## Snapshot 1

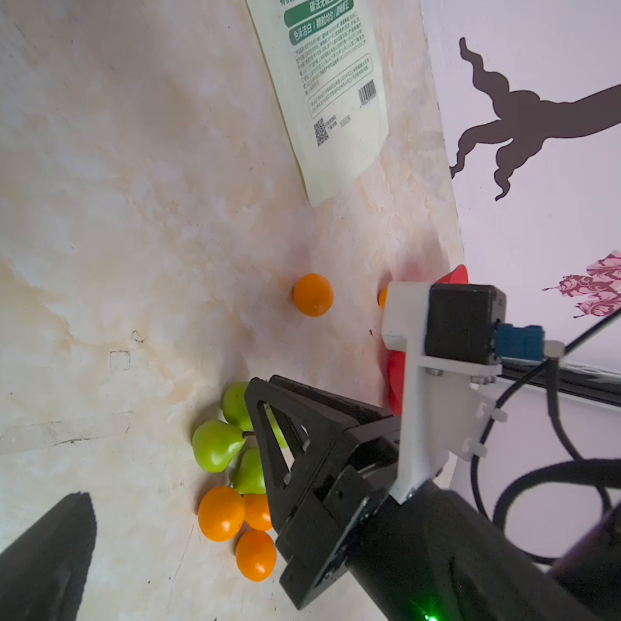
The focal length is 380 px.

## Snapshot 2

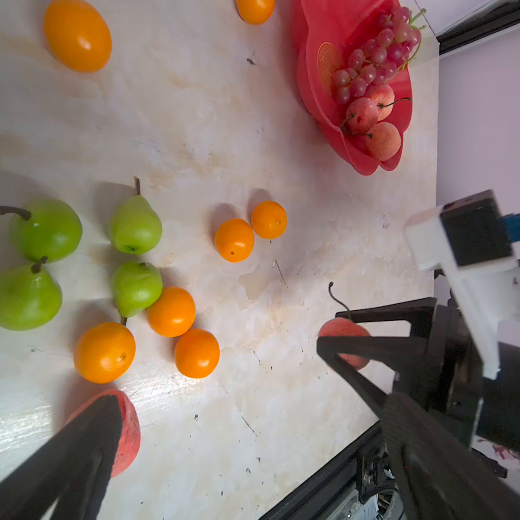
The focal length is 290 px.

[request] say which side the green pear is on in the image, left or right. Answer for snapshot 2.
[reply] Left.
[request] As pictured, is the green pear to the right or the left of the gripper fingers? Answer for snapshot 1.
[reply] Left.
